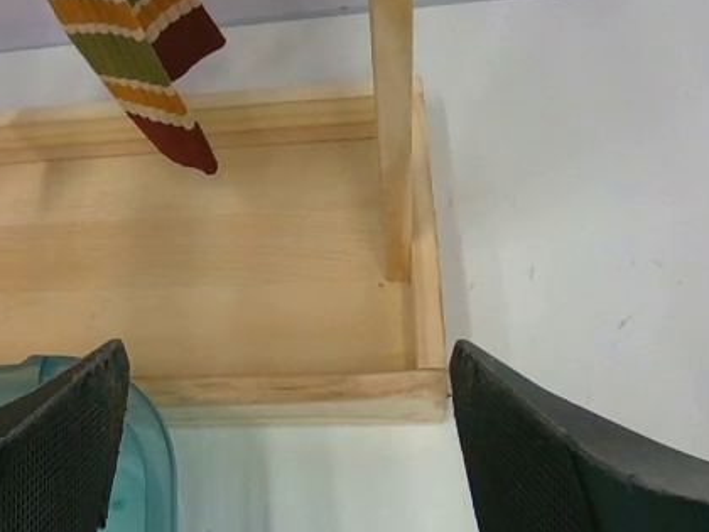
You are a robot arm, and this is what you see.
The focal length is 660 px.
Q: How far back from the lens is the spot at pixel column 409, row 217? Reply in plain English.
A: The depth of the spot at pixel column 409, row 217 is 38.1cm.
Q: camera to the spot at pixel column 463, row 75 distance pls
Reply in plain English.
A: The depth at the spot at pixel column 463, row 75 is 54.3cm.
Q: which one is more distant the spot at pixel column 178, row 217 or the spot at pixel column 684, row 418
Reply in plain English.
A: Of the spot at pixel column 178, row 217 and the spot at pixel column 684, row 418, the one with the larger depth is the spot at pixel column 178, row 217.
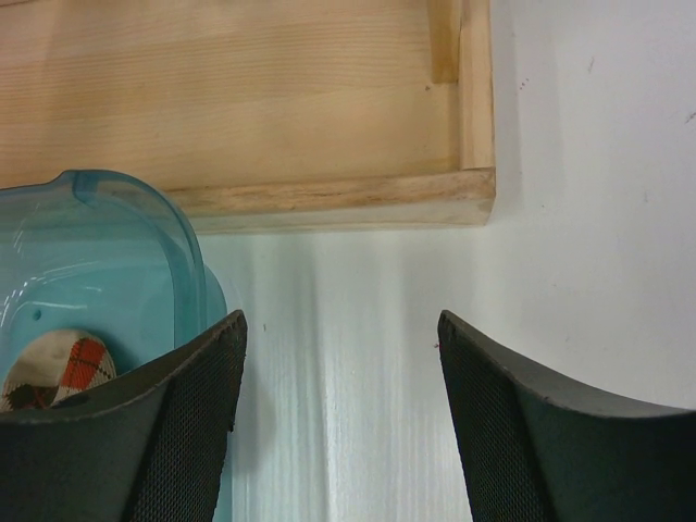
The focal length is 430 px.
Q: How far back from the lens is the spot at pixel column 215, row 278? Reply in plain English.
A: The depth of the spot at pixel column 215, row 278 is 28.9cm.
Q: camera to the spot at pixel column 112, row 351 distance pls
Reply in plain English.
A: The depth at the spot at pixel column 112, row 351 is 29.8cm.
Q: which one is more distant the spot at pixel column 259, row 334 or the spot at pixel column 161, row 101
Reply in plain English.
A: Of the spot at pixel column 259, row 334 and the spot at pixel column 161, row 101, the one with the larger depth is the spot at pixel column 161, row 101.
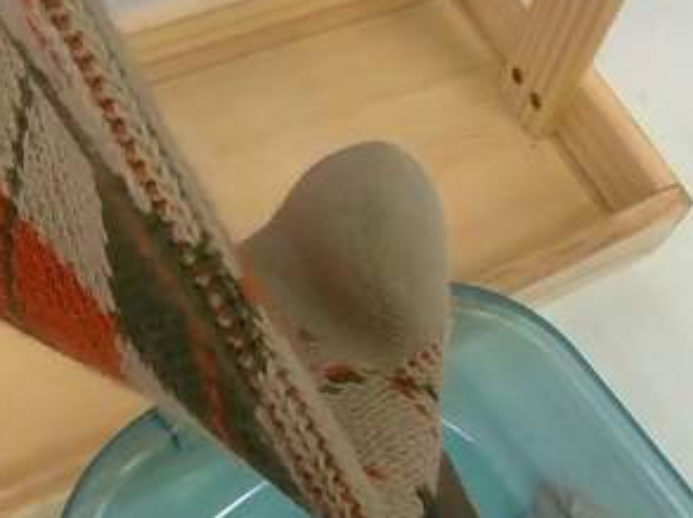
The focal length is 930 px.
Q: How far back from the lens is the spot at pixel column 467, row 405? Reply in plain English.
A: The depth of the spot at pixel column 467, row 405 is 48.7cm.
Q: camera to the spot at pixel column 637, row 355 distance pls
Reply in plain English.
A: The depth at the spot at pixel column 637, row 355 is 51.8cm.
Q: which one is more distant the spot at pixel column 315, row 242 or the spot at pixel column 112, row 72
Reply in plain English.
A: Of the spot at pixel column 315, row 242 and the spot at pixel column 112, row 72, the one with the larger depth is the spot at pixel column 315, row 242.
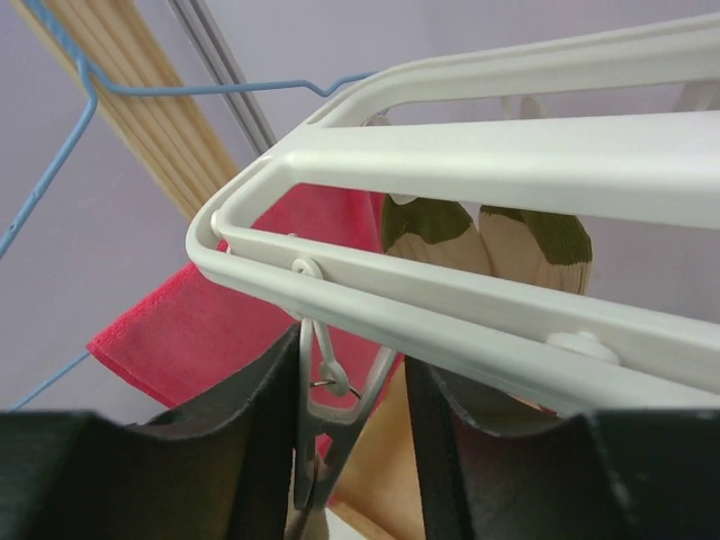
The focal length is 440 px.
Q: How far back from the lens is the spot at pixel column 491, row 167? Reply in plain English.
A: The depth of the spot at pixel column 491, row 167 is 11.6cm.
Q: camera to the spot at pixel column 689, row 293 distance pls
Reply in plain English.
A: The depth at the spot at pixel column 689, row 293 is 48.0cm.
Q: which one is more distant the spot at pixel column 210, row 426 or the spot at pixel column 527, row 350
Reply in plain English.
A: Of the spot at pixel column 210, row 426 and the spot at pixel column 527, row 350, the one with the larger depth is the spot at pixel column 527, row 350.
